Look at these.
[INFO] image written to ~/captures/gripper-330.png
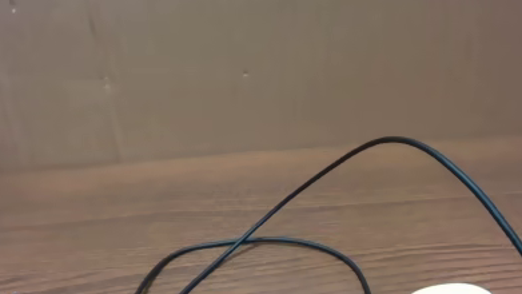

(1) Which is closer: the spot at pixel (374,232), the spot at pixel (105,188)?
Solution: the spot at pixel (374,232)
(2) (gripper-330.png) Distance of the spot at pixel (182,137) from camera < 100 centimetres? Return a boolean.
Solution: true
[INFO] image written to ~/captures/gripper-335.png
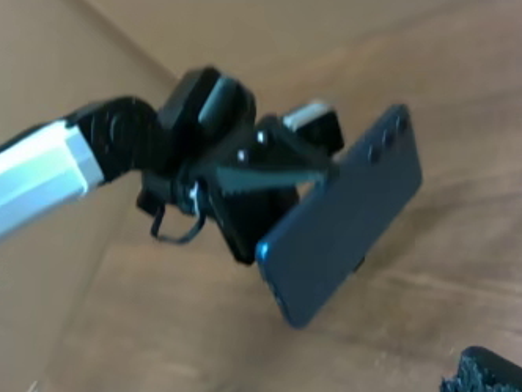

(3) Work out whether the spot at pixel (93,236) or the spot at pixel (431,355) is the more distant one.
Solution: the spot at pixel (93,236)
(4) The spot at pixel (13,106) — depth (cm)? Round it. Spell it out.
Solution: ninety-four centimetres
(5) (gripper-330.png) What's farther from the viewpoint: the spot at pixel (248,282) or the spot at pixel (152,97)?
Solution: the spot at pixel (152,97)
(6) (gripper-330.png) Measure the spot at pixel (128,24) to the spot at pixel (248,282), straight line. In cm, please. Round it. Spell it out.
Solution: thirty-eight centimetres
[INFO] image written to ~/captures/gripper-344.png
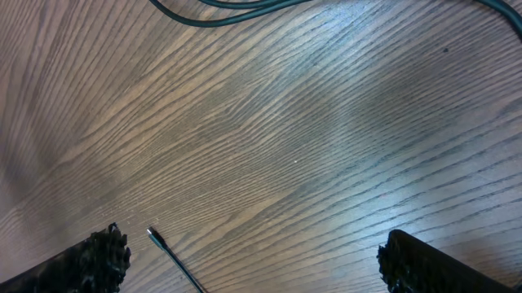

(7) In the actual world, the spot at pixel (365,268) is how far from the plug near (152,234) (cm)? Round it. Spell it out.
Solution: twenty-five centimetres
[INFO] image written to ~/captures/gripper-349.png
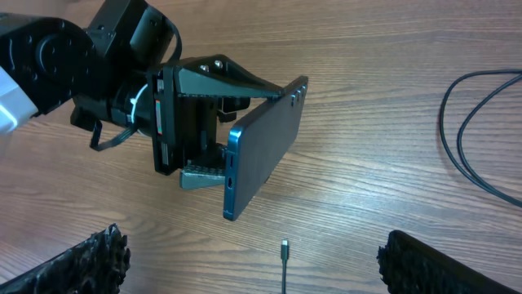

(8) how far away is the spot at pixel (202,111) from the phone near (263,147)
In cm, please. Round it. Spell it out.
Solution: eight centimetres
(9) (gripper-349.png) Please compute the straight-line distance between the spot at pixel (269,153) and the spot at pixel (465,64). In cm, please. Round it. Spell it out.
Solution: thirty-six centimetres
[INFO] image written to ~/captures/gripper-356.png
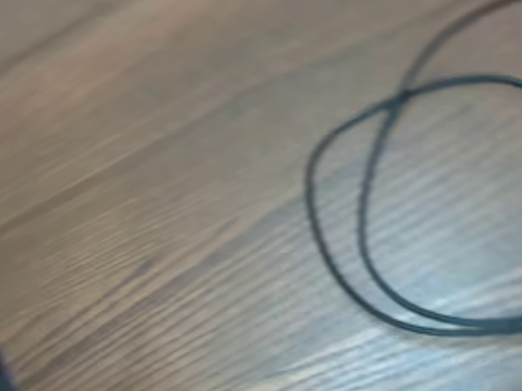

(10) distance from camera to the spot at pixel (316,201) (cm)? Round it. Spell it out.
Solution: forty-five centimetres
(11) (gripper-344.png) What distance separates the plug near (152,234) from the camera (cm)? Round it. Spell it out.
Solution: thirty-three centimetres
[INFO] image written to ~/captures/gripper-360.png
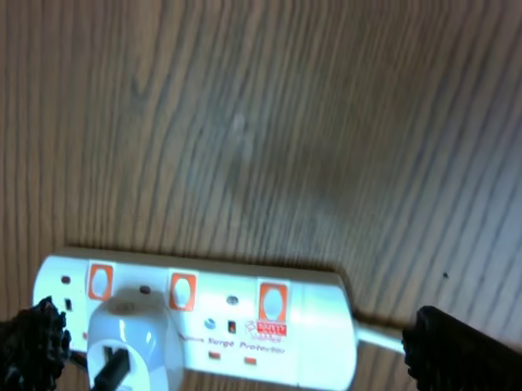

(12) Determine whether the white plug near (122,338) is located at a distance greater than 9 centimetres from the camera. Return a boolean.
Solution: true
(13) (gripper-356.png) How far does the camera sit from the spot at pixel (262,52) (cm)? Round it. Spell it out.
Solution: fifty-one centimetres
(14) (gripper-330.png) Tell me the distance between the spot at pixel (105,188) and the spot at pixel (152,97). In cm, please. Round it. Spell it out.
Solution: fourteen centimetres
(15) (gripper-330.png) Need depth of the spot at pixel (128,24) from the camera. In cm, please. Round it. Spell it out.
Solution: fifty-seven centimetres
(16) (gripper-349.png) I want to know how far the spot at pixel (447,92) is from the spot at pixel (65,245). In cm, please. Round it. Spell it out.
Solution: seventy-four centimetres
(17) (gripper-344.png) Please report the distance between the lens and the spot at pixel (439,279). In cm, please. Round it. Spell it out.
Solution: seven centimetres
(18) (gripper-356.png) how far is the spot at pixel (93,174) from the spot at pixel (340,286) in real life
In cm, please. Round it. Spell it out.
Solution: twenty-three centimetres
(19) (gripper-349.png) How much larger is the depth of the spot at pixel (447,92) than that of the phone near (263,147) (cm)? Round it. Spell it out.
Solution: eighteen centimetres
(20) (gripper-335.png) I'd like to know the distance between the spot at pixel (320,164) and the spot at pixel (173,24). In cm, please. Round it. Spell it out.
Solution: seventy-two centimetres
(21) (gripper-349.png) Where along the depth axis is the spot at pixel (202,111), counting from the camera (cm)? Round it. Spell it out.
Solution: twenty-five centimetres
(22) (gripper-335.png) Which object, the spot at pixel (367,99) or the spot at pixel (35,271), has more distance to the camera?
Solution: the spot at pixel (35,271)
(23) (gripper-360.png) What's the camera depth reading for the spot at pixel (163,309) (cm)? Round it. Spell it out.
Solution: twenty centimetres
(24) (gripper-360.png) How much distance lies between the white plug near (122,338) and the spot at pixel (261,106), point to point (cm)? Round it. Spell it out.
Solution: fourteen centimetres
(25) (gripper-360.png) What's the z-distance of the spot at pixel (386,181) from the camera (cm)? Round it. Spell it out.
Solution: twenty centimetres
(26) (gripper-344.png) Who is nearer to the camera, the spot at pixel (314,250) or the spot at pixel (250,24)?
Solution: the spot at pixel (250,24)
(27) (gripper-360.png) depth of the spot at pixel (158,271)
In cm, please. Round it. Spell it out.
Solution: twenty-one centimetres
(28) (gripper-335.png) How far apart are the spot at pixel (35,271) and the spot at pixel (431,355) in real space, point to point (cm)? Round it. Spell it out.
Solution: seventy-eight centimetres
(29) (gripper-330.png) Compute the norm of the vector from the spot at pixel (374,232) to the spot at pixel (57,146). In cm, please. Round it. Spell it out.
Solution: forty-six centimetres
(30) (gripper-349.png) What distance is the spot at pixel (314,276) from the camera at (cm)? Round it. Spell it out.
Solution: thirty-seven centimetres
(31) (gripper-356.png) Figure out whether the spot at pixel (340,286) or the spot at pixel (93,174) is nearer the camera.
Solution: the spot at pixel (340,286)
